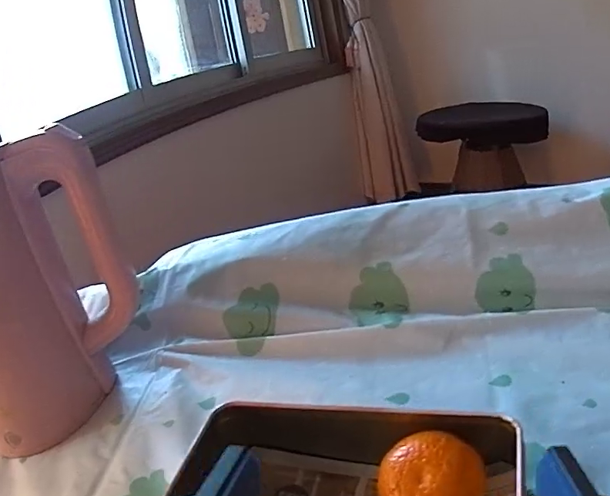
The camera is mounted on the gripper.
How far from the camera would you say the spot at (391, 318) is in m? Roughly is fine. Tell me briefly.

Roughly 0.3 m.

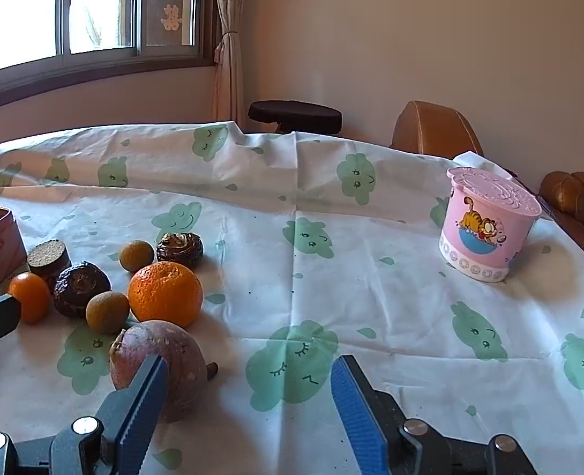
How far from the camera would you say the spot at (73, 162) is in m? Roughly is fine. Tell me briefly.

Roughly 0.3 m.

